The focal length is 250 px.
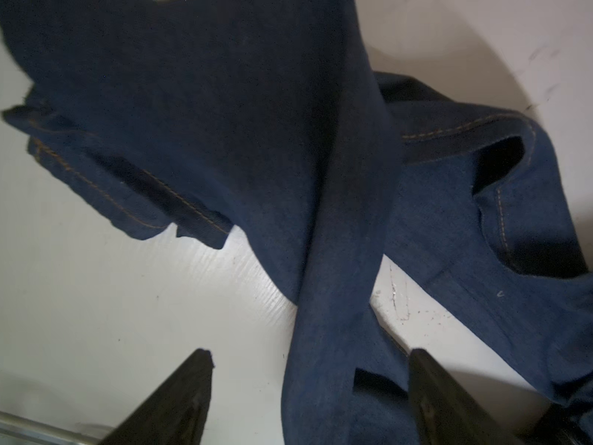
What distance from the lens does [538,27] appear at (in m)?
0.141

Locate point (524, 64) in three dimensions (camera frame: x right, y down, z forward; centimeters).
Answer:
(14.4, -9.3, 14.7)

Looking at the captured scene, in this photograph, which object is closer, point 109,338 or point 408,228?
point 408,228

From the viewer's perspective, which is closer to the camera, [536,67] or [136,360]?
[536,67]

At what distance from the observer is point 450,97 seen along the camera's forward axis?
154mm

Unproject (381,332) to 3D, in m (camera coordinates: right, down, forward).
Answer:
(0.071, 0.084, 0.201)

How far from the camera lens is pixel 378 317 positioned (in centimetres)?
21.0

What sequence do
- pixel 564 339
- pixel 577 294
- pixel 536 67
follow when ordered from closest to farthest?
pixel 536 67 < pixel 577 294 < pixel 564 339

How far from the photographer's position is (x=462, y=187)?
0.172 m

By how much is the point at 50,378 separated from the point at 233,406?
157 mm

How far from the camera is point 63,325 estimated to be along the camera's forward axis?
21.0cm

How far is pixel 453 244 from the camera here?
0.186 m

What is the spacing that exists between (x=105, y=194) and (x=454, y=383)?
0.188 metres

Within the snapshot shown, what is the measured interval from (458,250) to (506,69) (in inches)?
4.66

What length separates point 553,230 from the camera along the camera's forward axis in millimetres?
178

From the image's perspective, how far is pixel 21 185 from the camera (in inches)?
6.79

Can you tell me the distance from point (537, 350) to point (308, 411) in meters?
0.227
